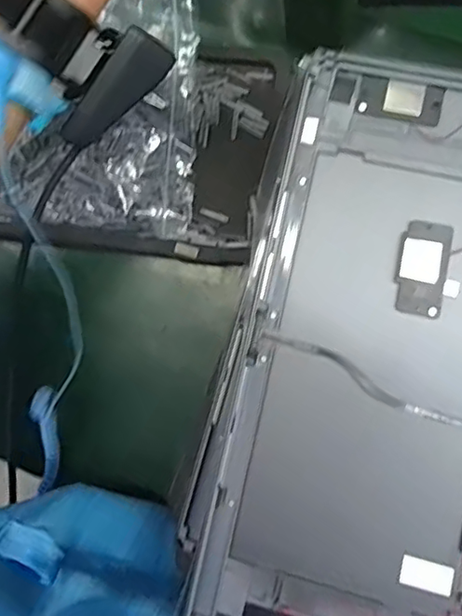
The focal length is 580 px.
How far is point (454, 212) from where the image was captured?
0.803ft

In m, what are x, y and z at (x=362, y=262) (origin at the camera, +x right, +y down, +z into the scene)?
(0.059, -0.022, 0.254)

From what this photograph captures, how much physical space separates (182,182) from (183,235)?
3.9 cm

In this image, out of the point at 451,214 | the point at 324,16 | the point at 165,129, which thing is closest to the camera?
the point at 451,214

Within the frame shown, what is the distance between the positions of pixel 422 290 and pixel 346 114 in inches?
3.35

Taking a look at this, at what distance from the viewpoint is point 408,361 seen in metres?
0.249

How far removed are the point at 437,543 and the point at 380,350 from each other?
3.10 inches

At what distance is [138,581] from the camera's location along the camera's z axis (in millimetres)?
324

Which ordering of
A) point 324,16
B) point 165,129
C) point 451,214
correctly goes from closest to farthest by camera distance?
point 451,214, point 324,16, point 165,129

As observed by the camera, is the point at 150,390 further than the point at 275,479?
Yes

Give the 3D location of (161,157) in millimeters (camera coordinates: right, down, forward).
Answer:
(-49, -109, 402)

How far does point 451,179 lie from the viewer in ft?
0.803

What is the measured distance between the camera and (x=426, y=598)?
251 millimetres

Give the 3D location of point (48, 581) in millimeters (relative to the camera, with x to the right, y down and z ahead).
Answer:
(-82, 121, 294)

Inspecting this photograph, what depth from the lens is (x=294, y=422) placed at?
259 mm

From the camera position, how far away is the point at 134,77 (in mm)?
289

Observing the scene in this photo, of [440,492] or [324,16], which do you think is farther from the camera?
[324,16]

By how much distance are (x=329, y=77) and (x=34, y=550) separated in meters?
0.261

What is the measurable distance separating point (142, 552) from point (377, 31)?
0.367 metres

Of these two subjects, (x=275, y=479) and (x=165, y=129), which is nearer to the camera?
(x=275, y=479)

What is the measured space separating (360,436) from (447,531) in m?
0.049

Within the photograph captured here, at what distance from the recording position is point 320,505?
257mm

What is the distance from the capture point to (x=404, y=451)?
252 millimetres
